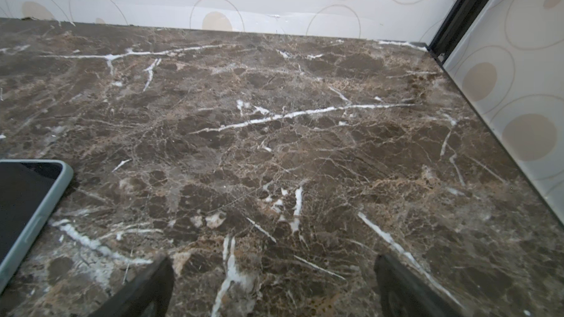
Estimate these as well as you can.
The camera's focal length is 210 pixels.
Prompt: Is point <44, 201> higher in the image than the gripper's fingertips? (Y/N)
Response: Y.

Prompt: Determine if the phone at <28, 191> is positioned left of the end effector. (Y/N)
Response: Y

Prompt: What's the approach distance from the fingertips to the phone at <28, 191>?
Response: About 7.3 centimetres, forward only.

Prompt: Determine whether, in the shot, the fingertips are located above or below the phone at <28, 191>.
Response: The fingertips appear below the phone at <28, 191> in the shot.

